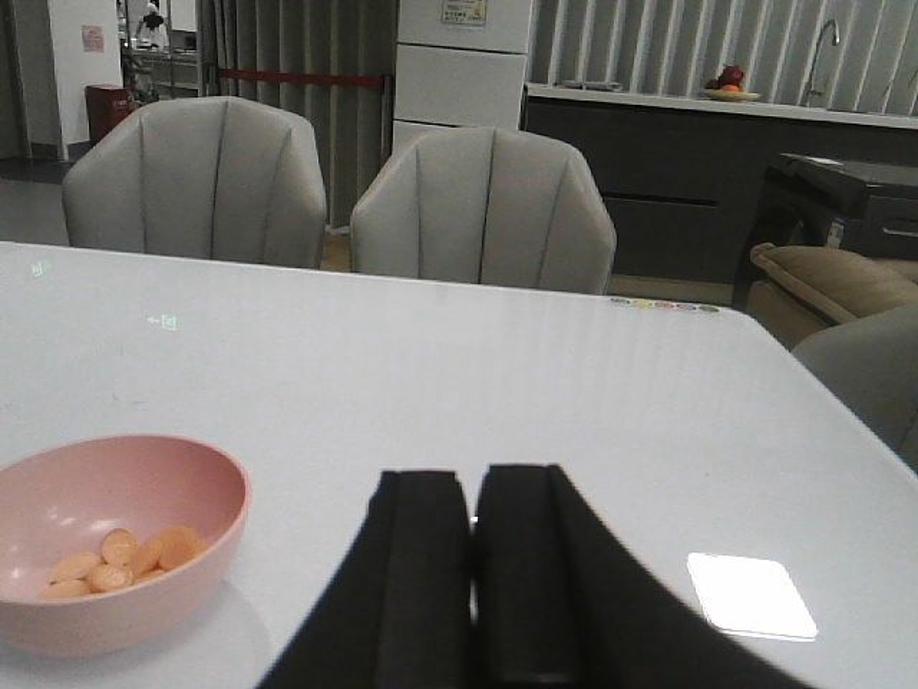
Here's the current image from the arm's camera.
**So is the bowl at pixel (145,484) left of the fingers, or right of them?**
left

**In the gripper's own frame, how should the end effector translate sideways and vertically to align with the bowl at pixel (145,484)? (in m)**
left by 0.173 / down by 0.144

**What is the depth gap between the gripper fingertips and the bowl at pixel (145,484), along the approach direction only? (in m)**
0.233

